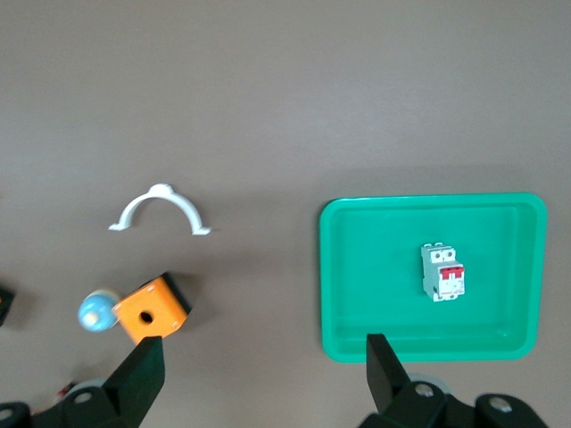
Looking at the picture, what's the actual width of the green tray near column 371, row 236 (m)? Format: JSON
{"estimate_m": 0.331}
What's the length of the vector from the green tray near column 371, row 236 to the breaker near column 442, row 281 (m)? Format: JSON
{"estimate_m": 0.120}
